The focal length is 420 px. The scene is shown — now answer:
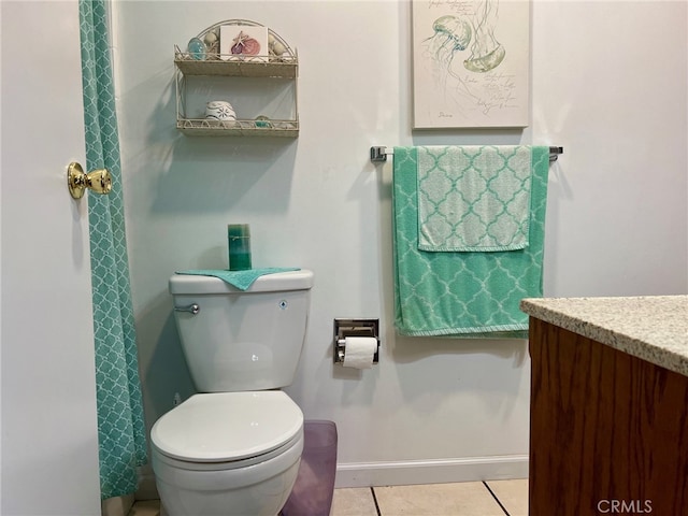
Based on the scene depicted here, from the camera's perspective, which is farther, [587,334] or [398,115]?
[398,115]

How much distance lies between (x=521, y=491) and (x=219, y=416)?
45.2 inches

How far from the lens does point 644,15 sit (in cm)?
156

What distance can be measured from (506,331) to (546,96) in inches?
34.5

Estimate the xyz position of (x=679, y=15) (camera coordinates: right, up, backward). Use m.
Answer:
(1.25, 0.90, -1.57)

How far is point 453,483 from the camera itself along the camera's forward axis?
5.21 ft

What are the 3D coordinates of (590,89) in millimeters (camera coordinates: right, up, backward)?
(916, 625, -1559)

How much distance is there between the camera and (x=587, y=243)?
62.9 inches

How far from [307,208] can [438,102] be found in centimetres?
59

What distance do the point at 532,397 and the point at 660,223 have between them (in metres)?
1.30

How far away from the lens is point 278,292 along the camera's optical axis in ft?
4.41

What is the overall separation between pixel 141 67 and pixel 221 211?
0.55 m

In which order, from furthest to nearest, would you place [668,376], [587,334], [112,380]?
[112,380] → [587,334] → [668,376]

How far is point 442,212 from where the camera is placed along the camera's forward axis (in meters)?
1.47

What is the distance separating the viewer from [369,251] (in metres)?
1.54

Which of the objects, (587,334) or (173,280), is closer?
(587,334)

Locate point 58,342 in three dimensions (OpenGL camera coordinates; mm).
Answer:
(-435, -128, -639)

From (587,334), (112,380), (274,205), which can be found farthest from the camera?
(274,205)

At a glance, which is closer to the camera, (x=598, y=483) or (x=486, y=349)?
(x=598, y=483)

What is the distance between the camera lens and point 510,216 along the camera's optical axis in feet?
4.88

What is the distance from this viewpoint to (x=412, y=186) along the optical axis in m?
1.46

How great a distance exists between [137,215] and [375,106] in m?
0.92

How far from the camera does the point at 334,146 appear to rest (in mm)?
1504
